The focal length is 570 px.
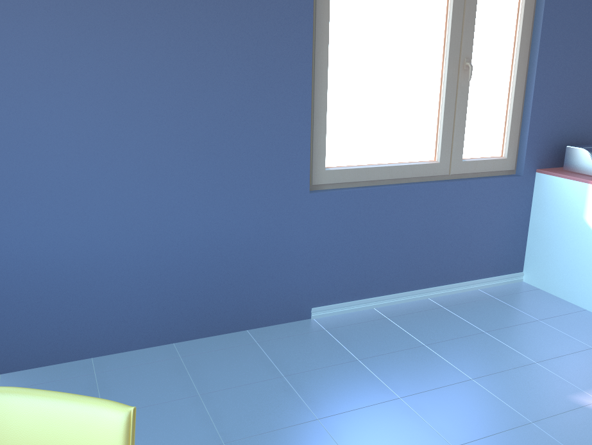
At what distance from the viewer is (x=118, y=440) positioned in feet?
3.63

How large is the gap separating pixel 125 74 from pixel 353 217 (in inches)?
54.1

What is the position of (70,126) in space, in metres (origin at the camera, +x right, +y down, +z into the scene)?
(-0.96, -0.40, 2.42)

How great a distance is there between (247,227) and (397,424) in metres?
1.19

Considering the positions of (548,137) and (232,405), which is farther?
(548,137)

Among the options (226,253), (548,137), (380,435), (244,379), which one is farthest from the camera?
(548,137)

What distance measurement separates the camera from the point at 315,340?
2.91 meters

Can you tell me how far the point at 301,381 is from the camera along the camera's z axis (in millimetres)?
2527

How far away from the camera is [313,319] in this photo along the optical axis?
3156 millimetres

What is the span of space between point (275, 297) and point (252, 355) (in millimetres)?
386

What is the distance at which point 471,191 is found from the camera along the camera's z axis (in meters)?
3.40

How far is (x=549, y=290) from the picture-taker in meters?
3.57

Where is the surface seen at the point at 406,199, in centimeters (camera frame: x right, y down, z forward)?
(63, -13, 322)

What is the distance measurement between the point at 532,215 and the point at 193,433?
2557 mm

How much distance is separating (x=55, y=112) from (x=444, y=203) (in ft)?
7.00

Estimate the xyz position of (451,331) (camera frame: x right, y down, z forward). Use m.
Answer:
(0.83, 0.58, 3.03)

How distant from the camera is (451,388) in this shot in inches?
98.1

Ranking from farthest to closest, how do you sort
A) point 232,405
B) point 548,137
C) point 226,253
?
point 548,137 → point 226,253 → point 232,405

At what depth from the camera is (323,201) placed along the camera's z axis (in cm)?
301

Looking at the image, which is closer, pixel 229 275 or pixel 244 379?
pixel 244 379

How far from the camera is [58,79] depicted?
92.8 inches

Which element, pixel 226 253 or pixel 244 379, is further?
pixel 226 253

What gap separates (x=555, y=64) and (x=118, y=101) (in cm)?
256
